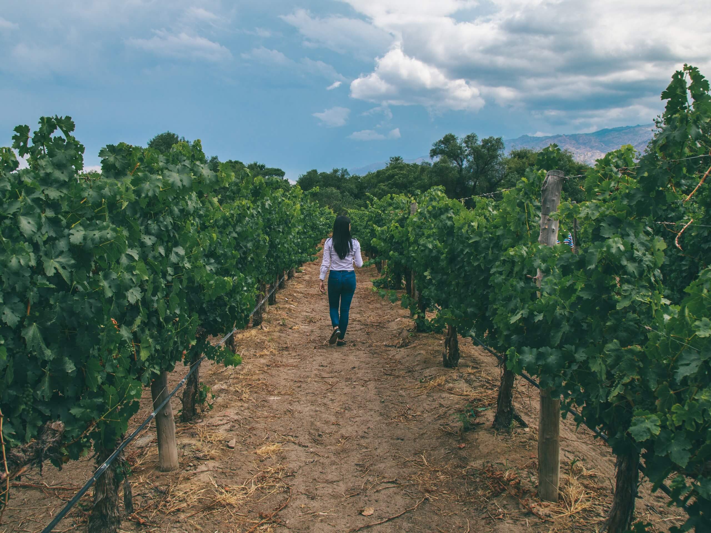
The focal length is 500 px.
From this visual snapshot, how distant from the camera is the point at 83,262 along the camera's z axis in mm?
2736

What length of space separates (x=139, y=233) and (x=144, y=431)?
113 inches

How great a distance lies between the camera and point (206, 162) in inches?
187

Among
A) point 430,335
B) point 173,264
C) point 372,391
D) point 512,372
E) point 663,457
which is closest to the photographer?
point 663,457

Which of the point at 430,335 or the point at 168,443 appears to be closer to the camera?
the point at 168,443

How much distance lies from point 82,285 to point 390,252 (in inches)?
345

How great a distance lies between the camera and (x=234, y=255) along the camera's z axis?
6.51 metres

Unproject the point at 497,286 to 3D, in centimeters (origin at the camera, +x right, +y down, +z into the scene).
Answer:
(126, 17, 442)

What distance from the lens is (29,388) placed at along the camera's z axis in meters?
2.54

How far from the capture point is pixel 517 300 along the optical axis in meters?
3.94

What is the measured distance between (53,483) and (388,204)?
15.5 meters

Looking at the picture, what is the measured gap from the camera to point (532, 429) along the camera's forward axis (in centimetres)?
506

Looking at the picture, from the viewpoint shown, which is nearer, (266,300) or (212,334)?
(212,334)

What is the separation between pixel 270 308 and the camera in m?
12.1

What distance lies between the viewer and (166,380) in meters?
4.44

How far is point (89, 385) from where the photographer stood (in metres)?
2.76

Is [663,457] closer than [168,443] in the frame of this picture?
Yes

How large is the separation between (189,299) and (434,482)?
281 cm

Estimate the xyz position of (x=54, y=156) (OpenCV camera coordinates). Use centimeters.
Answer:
(-169, -61, 279)

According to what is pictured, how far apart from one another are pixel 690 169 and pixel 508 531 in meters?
2.68

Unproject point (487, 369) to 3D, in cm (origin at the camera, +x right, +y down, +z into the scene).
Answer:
(188, 147, 712)

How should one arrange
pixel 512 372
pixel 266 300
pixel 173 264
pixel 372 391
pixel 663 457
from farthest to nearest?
pixel 266 300, pixel 372 391, pixel 512 372, pixel 173 264, pixel 663 457

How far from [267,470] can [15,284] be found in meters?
2.97
